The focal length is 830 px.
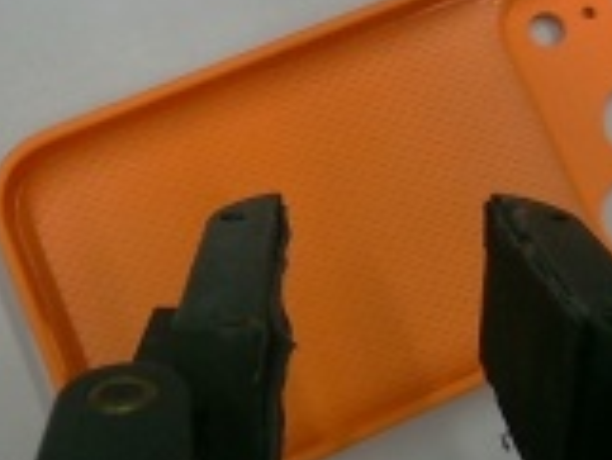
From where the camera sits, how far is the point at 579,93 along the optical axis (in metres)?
0.17

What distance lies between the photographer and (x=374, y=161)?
169 mm

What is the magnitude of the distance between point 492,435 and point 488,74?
7.4 centimetres

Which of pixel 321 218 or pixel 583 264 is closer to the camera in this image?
pixel 583 264

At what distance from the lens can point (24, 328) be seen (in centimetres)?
16.0

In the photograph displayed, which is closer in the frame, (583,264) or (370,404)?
(583,264)

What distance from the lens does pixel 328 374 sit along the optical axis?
16.2 centimetres

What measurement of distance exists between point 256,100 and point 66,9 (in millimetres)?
44

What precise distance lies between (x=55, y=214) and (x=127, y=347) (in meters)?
0.03

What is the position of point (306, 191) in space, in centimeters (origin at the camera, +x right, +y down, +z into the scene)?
(0.0, -0.8, 16.8)

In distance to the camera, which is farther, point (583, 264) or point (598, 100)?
point (598, 100)

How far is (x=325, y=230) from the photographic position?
0.17 meters

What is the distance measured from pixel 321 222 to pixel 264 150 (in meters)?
0.02

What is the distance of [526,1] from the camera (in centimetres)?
17.7

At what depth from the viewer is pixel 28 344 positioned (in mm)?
160

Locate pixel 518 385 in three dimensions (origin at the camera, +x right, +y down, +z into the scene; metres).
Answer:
(0.024, 0.017, 0.092)

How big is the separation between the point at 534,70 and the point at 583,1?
0.02m

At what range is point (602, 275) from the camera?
0.09 meters

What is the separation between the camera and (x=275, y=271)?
0.09m

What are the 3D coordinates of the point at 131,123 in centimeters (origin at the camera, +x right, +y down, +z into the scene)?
(-3.5, -2.1, 16.6)

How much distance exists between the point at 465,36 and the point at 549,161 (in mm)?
32
